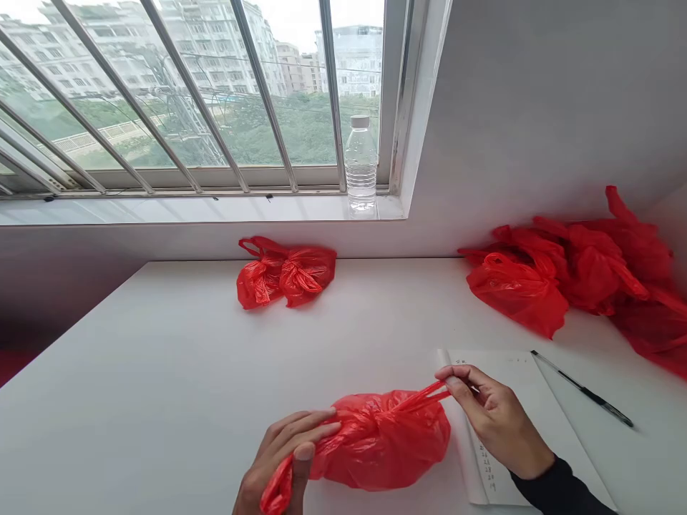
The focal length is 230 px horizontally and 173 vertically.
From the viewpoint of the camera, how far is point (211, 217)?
28.15 inches

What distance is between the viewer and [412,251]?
61.1cm

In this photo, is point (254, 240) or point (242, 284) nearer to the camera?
point (242, 284)

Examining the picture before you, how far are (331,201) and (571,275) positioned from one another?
0.595 meters

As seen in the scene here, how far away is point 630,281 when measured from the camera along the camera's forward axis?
1.130 feet

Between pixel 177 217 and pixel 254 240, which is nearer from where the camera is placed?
pixel 254 240

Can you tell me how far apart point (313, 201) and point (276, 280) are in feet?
0.992

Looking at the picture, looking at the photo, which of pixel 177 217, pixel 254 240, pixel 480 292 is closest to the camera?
pixel 480 292

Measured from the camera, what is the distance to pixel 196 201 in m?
0.667

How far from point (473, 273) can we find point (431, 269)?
0.341 ft

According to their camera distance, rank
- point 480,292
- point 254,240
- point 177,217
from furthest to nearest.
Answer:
point 177,217 > point 254,240 > point 480,292

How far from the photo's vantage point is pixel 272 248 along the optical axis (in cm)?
56.8

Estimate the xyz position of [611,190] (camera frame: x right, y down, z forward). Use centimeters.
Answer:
(48.5, -16.1, 37.0)

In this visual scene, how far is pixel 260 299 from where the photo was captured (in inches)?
18.44

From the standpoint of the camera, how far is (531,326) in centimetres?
39.8

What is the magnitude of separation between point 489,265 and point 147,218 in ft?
3.142

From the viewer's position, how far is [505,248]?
1.634ft

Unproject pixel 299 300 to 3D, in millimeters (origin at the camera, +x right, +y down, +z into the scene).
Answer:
(-94, 122, 496)

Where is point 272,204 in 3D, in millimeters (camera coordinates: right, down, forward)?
(-199, -199, 656)

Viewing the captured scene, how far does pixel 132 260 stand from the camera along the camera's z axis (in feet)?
2.330

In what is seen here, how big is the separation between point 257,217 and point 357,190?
348 millimetres

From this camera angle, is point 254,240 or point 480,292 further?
point 254,240

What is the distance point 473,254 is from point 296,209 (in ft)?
1.666
